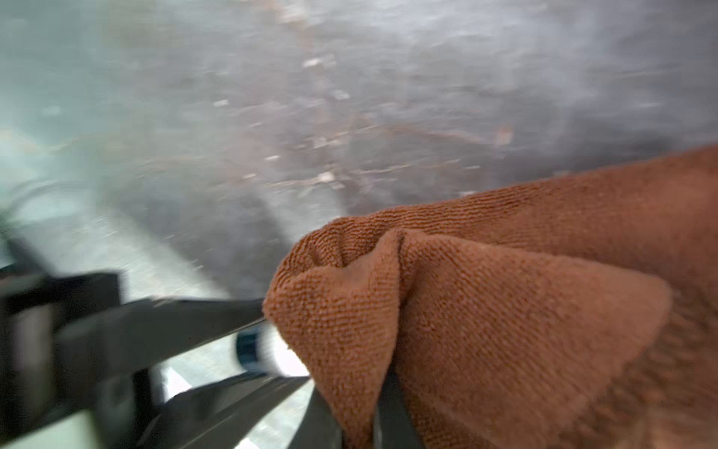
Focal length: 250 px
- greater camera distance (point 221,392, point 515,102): Point 221,392.
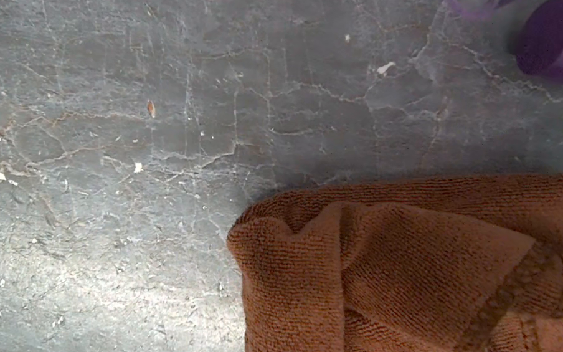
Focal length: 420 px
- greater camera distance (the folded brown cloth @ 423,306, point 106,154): Point 106,154.
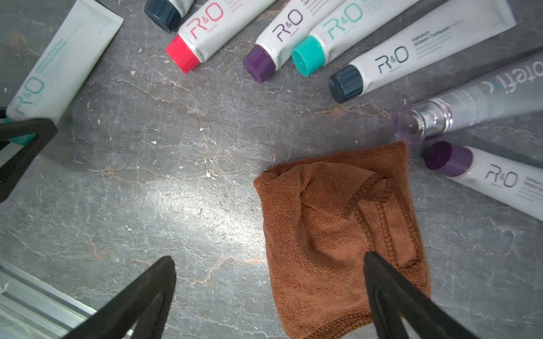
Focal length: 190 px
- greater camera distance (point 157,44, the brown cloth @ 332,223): Point 157,44.
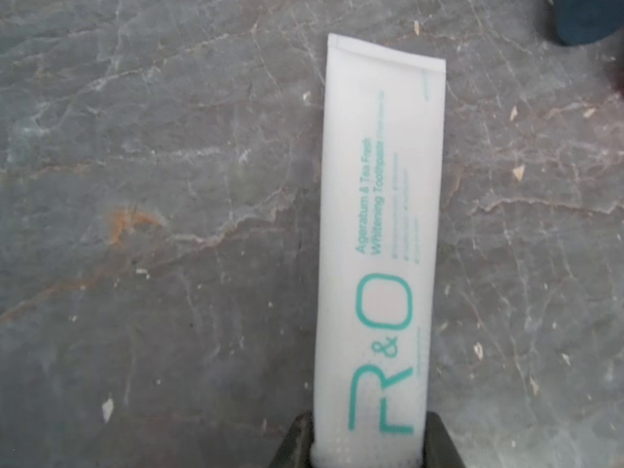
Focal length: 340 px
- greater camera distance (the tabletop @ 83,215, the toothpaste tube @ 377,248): The tabletop.
